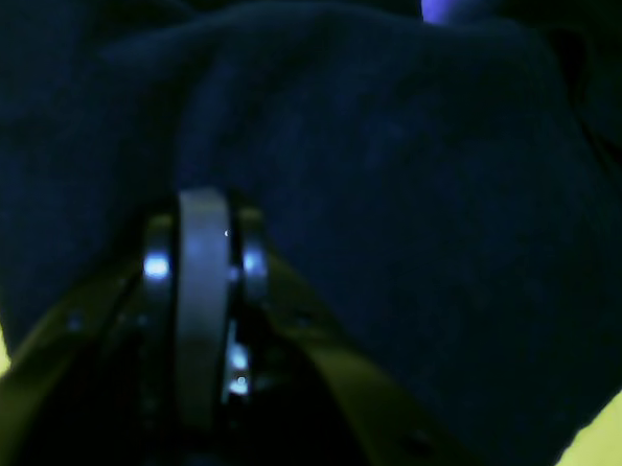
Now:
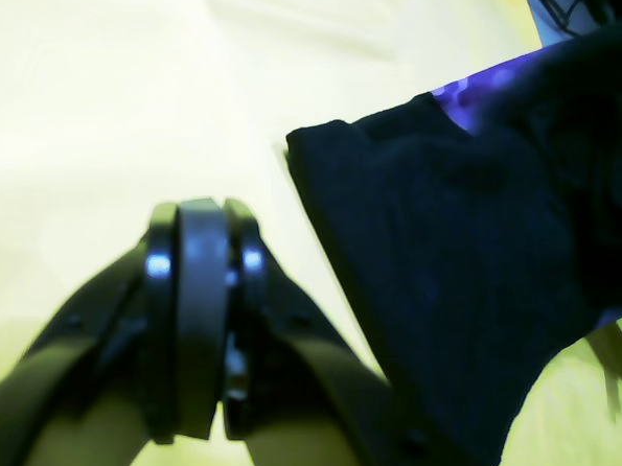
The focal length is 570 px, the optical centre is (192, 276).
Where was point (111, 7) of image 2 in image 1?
out of view
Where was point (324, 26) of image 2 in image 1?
out of view
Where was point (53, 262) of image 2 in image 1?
out of view
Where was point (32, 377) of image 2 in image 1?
on the gripper
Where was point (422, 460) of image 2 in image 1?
on the gripper
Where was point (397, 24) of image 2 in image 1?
out of view
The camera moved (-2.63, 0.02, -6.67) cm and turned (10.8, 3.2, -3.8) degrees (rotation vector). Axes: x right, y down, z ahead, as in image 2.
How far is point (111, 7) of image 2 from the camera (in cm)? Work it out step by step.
Same point in image 1: out of view, so can't triangulate
Depth ≈ 24.5 cm
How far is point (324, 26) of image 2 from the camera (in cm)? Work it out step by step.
Same point in image 1: out of view, so can't triangulate
Depth ≈ 36.4 cm
